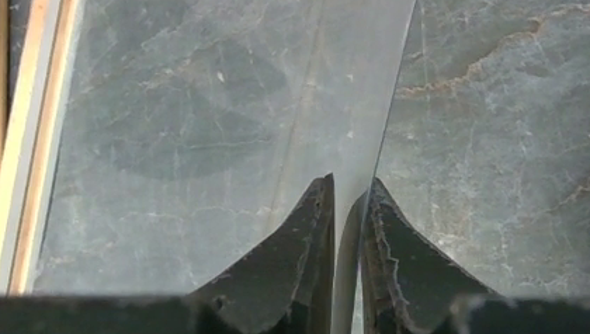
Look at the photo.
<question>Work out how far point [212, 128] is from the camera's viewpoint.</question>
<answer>Around 29.4 cm</answer>
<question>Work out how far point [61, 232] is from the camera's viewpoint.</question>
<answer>Around 35.4 cm</answer>
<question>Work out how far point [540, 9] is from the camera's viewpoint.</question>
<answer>Around 20.8 cm</answer>
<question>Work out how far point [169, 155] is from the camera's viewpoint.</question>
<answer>Around 31.0 cm</answer>
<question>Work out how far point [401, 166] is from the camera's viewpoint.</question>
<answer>Around 23.6 cm</answer>
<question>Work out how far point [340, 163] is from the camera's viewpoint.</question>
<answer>Around 25.1 cm</answer>
